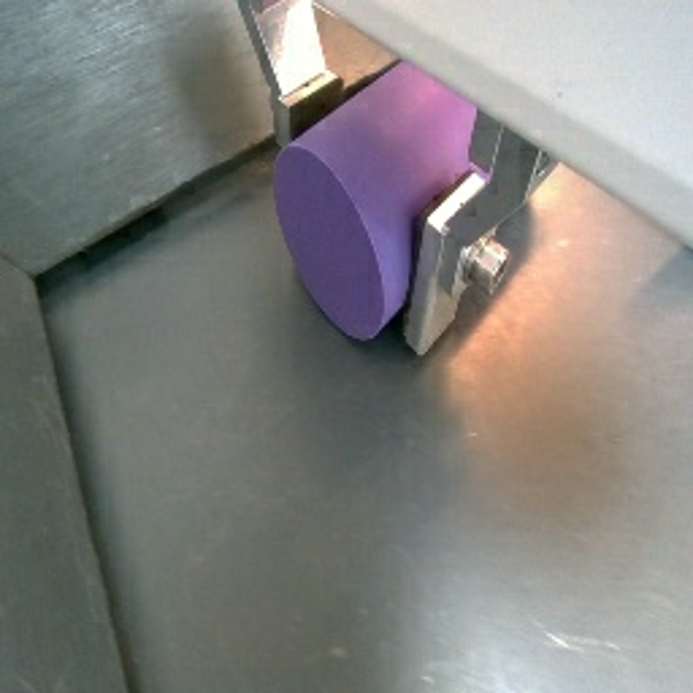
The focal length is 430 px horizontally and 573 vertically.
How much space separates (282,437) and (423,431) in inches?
1.68

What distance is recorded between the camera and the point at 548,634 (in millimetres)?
100

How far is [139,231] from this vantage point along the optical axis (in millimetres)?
180

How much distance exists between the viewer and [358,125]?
4.77 inches

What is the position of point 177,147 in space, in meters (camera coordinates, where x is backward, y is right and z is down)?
(-0.174, -0.067, -0.063)

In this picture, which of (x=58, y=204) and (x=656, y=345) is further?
(x=58, y=204)

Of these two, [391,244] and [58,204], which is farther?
[58,204]

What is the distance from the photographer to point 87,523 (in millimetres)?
112

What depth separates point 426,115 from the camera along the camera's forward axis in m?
0.13

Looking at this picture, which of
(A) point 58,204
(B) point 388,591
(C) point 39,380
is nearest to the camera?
(B) point 388,591

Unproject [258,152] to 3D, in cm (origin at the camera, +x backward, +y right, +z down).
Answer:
(-19.3, -3.6, -6.7)

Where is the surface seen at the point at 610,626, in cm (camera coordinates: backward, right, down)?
(-10.0, 6.5, 5.0)

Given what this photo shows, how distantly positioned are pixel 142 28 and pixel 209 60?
2.7 centimetres

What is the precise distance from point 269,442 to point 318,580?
0.04 meters

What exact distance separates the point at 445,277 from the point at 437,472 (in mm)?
41

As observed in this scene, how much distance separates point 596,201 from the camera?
0.17 m

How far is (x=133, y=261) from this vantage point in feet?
0.56

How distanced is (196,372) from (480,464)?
0.09 metres

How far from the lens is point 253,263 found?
0.17m

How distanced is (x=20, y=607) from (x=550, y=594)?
0.12 m

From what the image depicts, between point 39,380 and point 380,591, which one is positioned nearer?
point 380,591

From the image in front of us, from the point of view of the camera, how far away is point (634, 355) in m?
0.13

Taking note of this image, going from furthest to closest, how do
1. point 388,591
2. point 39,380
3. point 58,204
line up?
point 58,204 > point 39,380 > point 388,591
